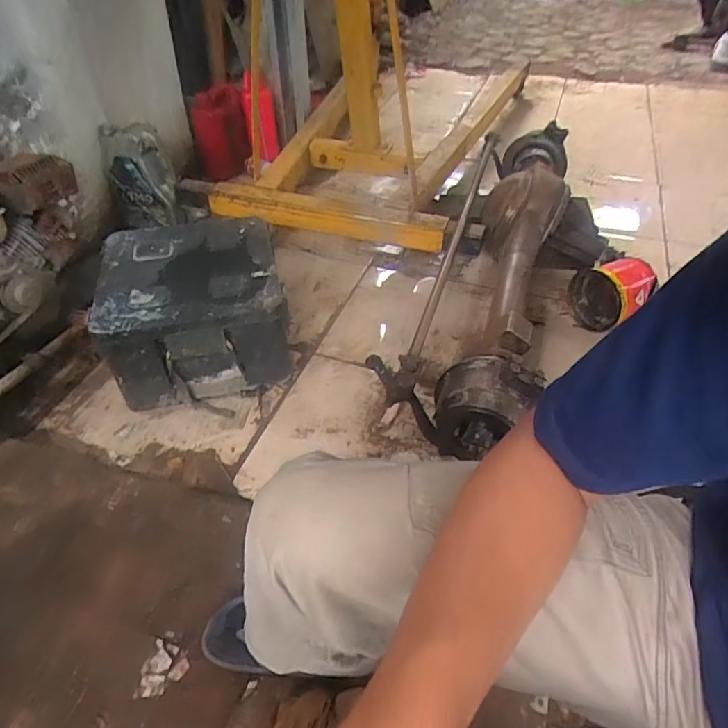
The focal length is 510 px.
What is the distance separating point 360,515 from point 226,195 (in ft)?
4.120

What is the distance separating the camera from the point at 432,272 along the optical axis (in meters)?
1.518

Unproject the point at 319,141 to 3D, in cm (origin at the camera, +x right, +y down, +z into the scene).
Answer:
(-13.8, -68.4, 156.2)

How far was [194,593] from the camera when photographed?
0.803m

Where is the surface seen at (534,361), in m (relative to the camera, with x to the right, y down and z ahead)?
(0.402, -0.006, 1.200)

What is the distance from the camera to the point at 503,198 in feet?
4.420

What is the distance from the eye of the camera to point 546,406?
31.3 centimetres

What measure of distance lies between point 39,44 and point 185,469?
1006 mm

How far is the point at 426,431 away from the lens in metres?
0.971

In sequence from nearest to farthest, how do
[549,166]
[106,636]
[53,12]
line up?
[106,636], [53,12], [549,166]

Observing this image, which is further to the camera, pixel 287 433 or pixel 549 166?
pixel 549 166

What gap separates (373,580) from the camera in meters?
0.342

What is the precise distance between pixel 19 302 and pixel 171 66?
95.1 cm

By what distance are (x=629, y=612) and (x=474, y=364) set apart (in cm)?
57.0

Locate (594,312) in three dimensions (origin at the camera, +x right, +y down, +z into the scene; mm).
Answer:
(575, -127, 1269)

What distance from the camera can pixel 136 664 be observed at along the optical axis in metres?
0.732

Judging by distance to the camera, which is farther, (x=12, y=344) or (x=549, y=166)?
(x=549, y=166)

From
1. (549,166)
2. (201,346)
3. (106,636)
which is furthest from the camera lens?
(549,166)

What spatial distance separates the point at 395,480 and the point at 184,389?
82.5 centimetres

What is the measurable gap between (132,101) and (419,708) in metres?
1.671

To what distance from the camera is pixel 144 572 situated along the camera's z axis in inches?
32.55

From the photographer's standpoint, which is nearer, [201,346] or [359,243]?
[201,346]

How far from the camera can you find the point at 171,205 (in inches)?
57.80
